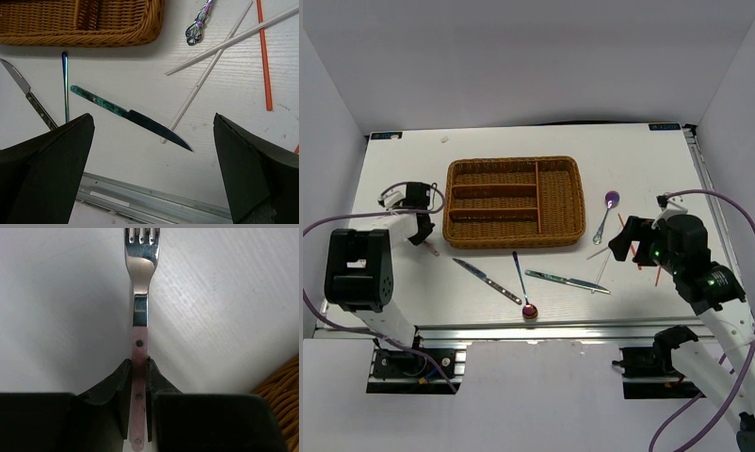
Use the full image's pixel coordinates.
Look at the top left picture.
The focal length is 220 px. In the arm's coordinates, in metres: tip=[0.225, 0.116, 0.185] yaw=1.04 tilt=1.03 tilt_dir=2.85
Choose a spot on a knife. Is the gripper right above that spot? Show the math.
Knife: at (128, 114)
Where the gripper would land: (203, 117)
Error right in the picture ≈ -0.116 m
Error up in the picture ≈ 0.002 m
Picture right, in the arm's axes = (cos(yaw), sin(yaw)) = (cos(1.04), sin(1.04)) = (0.506, 0.862)
Picture up, in the arm's axes = (-sin(yaw), cos(yaw)) = (-0.862, 0.506)
Move = error right * picture right + error up * picture up = -0.116 * (0.506, 0.862) + 0.002 * (-0.862, 0.506) = (-0.060, -0.099) m
Goal = tip + move = (0.225, 0.116) + (-0.060, -0.099) = (0.165, 0.017) m
Distance to move = sqrt((-0.060)^2 + (-0.099)^2) = 0.116 m
Lined up (within 0.02 m)? 0.116 >= 0.02, so no
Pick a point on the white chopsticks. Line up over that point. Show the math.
White chopsticks: at (254, 29)
Where the gripper would land: (203, 117)
Error right in the picture ≈ 0.069 m
Error up in the picture ≈ 0.114 m
Picture right, in the arm's axes = (cos(yaw), sin(yaw)) = (cos(1.04), sin(1.04)) = (0.506, 0.862)
Picture up, in the arm's axes = (-sin(yaw), cos(yaw)) = (-0.862, 0.506)
Move = error right * picture right + error up * picture up = 0.069 * (0.506, 0.862) + 0.114 * (-0.862, 0.506) = (-0.063, 0.117) m
Goal = tip + move = (0.225, 0.116) + (-0.063, 0.117) = (0.162, 0.233) m
Distance to move = sqrt((-0.063)^2 + 0.117^2) = 0.133 m
Lined up before the move (within 0.02 m)? 0.133 >= 0.02, so no
